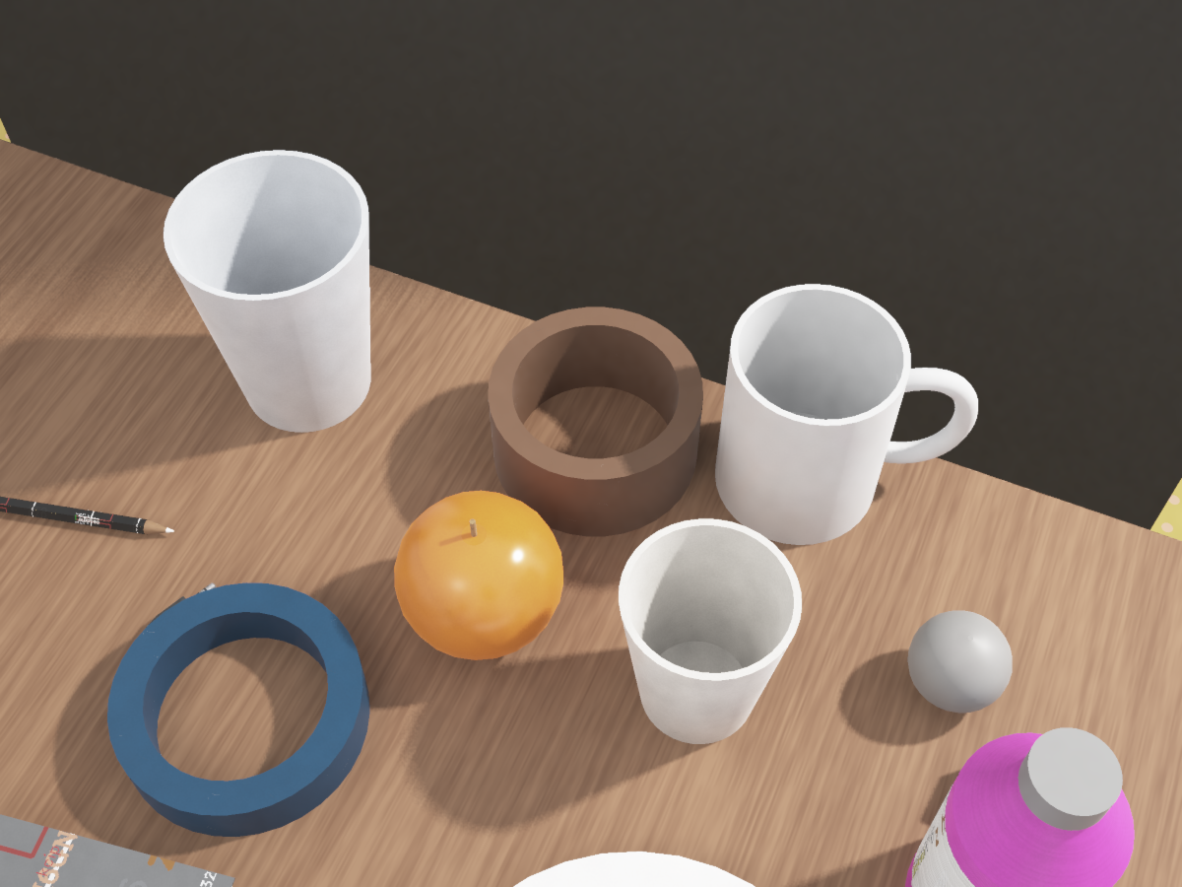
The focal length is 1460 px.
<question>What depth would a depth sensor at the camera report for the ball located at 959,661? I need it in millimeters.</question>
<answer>around 594 mm</answer>
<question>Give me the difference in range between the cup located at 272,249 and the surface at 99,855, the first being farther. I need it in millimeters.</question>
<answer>around 132 mm</answer>
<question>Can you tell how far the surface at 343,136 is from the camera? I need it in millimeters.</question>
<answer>around 1102 mm</answer>
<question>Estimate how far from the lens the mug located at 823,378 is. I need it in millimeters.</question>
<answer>around 685 mm</answer>
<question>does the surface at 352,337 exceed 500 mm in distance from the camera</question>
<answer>yes</answer>
